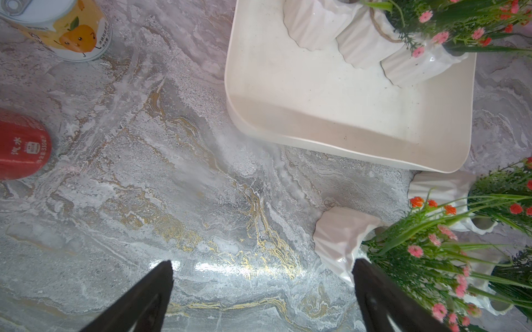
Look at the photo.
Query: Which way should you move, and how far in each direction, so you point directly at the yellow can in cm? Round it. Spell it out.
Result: Left eighteen centimetres, up twelve centimetres.
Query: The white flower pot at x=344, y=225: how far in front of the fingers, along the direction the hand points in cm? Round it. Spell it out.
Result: Twelve centimetres.
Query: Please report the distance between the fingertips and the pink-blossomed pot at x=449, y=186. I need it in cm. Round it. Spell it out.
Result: Thirty-four centimetres.
